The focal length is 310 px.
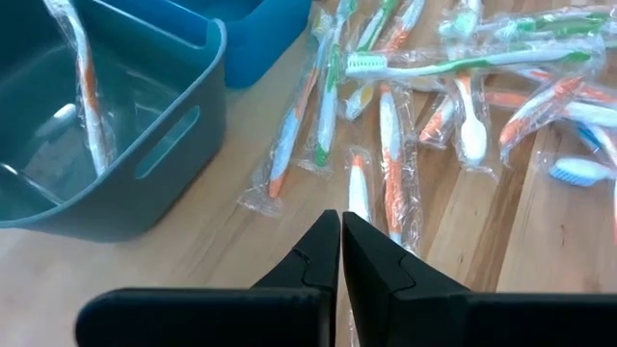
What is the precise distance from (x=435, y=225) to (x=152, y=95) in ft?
0.77

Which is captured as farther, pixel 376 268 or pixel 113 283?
pixel 113 283

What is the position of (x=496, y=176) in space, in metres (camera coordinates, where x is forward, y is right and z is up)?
(0.230, 0.138, 0.000)

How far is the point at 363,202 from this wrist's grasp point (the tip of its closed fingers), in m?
0.11

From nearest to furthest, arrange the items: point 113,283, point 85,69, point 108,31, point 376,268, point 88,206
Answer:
point 376,268 < point 88,206 < point 113,283 < point 85,69 < point 108,31

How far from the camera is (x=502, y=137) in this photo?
191mm

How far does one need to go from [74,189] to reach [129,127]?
56mm

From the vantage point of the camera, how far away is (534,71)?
25.3 centimetres

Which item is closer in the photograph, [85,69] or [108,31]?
[85,69]

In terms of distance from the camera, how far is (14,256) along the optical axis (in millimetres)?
188

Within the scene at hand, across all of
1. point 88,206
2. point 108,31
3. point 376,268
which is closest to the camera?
point 376,268

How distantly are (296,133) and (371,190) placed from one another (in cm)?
7.0

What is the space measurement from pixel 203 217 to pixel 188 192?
2.2cm

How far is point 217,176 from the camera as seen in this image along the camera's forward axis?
8.62 inches

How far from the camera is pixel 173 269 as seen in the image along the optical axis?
18.9cm

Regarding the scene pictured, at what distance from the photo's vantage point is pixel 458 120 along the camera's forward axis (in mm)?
223

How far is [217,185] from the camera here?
216mm

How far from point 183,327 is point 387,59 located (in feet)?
0.81

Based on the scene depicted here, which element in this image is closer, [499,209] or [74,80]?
[499,209]

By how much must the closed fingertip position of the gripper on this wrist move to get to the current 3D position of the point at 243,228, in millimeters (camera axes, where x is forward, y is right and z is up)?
(94, -54, -15)

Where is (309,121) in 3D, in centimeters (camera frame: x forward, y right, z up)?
(24.4, 0.0, 4.3)

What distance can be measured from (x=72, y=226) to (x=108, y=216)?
0.050 feet

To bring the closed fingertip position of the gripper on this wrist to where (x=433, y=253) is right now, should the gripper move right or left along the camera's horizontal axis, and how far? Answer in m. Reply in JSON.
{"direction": "right", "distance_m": 0.070}

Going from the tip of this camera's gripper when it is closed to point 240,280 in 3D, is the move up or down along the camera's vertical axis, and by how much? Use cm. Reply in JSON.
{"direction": "down", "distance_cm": 4.4}

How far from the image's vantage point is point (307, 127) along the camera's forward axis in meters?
0.24

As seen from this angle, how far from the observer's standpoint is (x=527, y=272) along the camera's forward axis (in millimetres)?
198

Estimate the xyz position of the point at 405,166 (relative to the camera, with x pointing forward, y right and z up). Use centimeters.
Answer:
(22.3, 6.8, 0.7)
